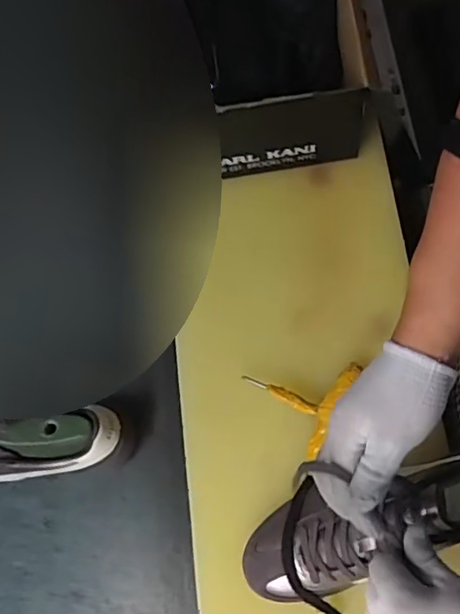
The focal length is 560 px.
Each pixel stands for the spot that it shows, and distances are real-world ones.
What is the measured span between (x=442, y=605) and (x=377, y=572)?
0.047 metres

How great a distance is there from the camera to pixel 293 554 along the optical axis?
1.600 ft

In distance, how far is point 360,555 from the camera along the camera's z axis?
0.450 meters

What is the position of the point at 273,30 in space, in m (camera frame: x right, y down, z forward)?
(0.058, -0.311, 0.662)

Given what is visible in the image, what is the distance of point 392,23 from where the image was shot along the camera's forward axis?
0.840 metres

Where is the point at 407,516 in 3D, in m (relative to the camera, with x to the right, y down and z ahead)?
(0.147, 0.171, 0.429)

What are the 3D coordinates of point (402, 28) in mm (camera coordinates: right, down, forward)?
(267, -414, 839)

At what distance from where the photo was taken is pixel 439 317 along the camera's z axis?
0.358m

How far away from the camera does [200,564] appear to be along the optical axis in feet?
1.729

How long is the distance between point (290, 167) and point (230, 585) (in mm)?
456

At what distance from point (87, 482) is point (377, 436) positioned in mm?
390

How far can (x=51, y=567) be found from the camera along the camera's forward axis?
623 mm

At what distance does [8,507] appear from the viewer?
0.652 metres

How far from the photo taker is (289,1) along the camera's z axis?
0.648m

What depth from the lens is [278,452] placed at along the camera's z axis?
1.911 ft
